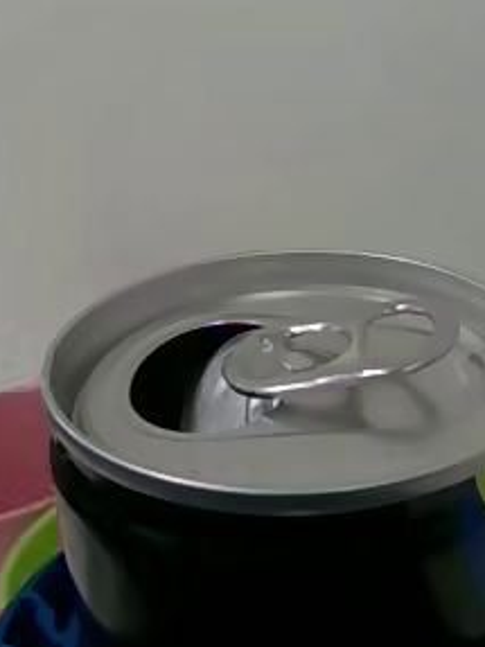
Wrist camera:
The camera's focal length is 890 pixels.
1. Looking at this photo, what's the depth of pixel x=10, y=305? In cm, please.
about 64.3 centimeters
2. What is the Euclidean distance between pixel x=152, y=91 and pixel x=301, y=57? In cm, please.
about 10.5 centimeters
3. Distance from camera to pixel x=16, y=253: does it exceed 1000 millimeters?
no
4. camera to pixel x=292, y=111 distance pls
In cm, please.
about 39.7 centimeters
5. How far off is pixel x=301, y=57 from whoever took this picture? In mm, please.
about 384 millimeters
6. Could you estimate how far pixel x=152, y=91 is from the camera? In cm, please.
about 45.9 centimeters
